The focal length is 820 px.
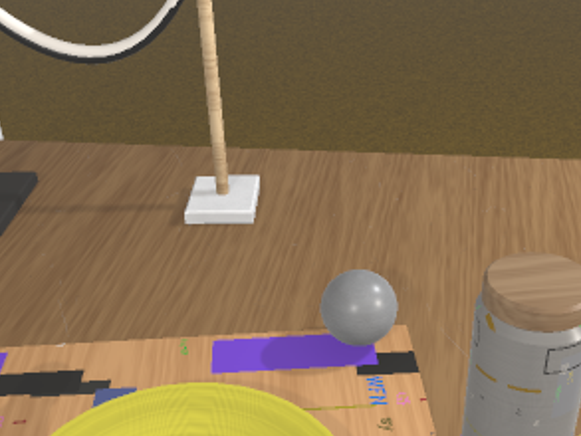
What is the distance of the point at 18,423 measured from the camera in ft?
1.791

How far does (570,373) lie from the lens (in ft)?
1.390

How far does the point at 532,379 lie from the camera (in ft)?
1.387

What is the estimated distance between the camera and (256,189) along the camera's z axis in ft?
2.689

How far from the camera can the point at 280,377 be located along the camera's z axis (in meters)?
0.578
